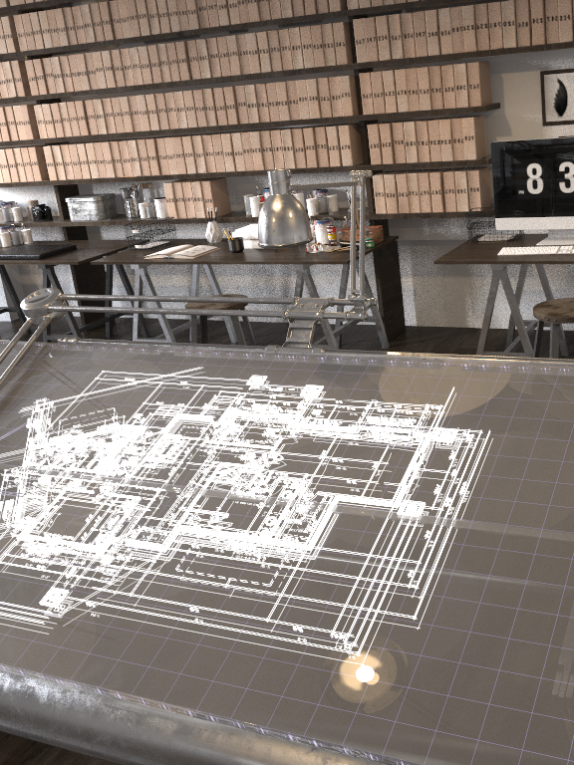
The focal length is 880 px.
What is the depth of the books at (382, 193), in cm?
503.8
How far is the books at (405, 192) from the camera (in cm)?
497.9
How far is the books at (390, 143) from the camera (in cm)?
492.9
